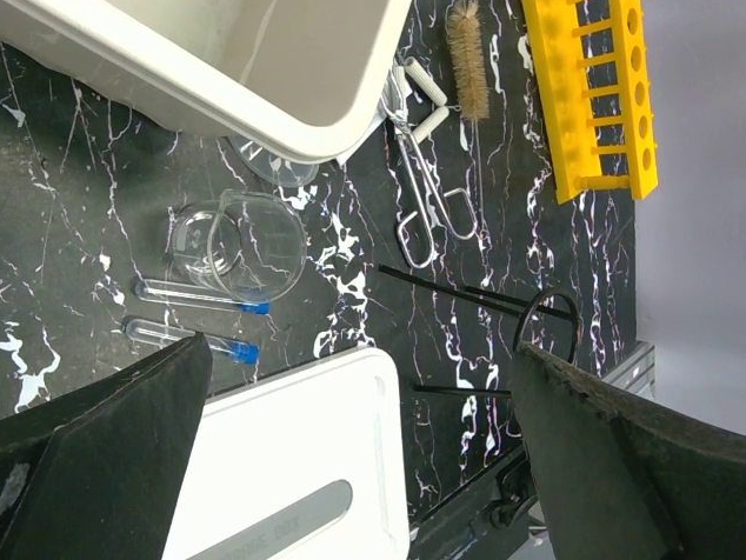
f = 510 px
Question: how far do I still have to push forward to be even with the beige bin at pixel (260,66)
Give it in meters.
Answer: 0.178

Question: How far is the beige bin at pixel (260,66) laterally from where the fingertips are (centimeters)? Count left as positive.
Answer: 5.3

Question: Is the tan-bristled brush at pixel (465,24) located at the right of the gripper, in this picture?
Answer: Yes

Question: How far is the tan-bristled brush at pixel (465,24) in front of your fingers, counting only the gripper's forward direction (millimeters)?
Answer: 343

